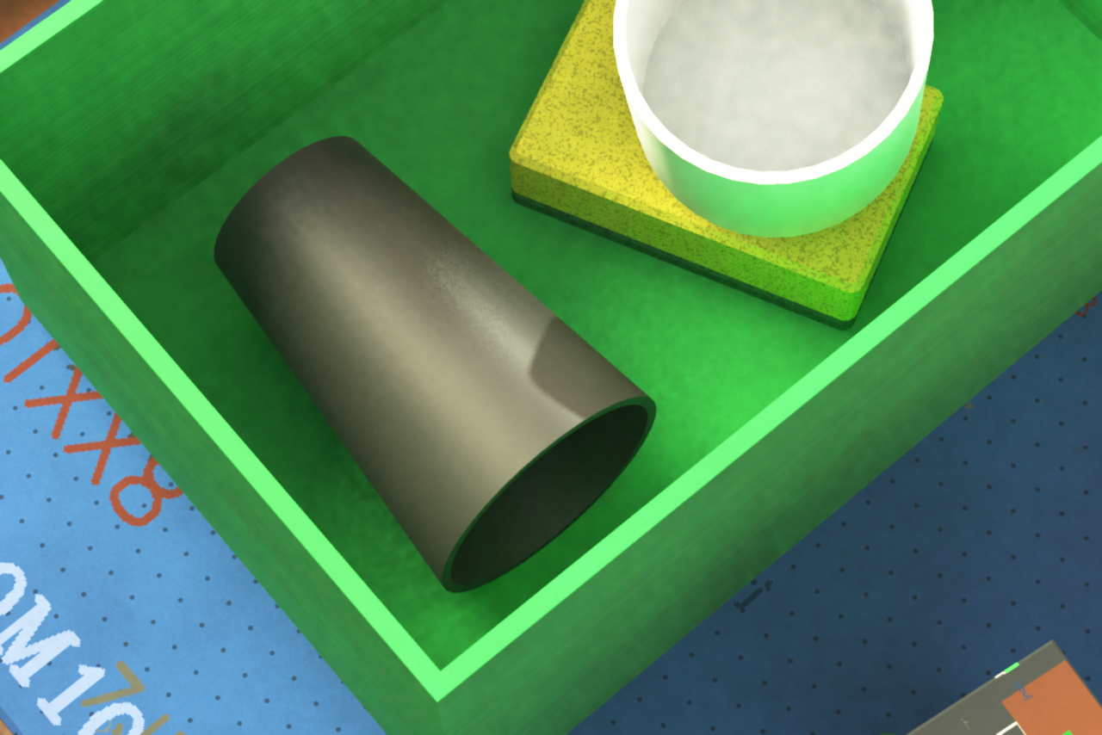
Query: i need the depth for the cup located at (430, 361)
A: 484 mm
B: 680 mm
Result: B
Query: How much distance lies between pixel (152, 86) and the cup located at (430, 361), point to point?
A: 59 mm
B: 113 mm
C: 412 mm
D: 216 mm
Result: B
Query: Pixel (1046, 77) is how far from the camera?
A: 788 mm
B: 1511 mm
C: 5566 mm
D: 2900 mm
Result: A
Query: What's the range from the camera to pixel (408, 287)?
A: 193 mm
B: 689 mm
C: 365 mm
Result: B
Query: How far into the scene is pixel (649, 700), counting from the camera?
A: 186 mm
B: 366 mm
C: 1414 mm
D: 719 mm
Result: D
Query: Give me the range from the camera to pixel (992, 218).
A: 770 mm
B: 356 mm
C: 524 mm
Result: A
Query: Please report the distance between the lens and pixel (152, 86).
A: 716 mm
B: 433 mm
C: 1186 mm
D: 262 mm
Result: A
Query: distance camera pixel (984, 119)
A: 1262 mm
B: 485 mm
C: 782 mm
Result: C
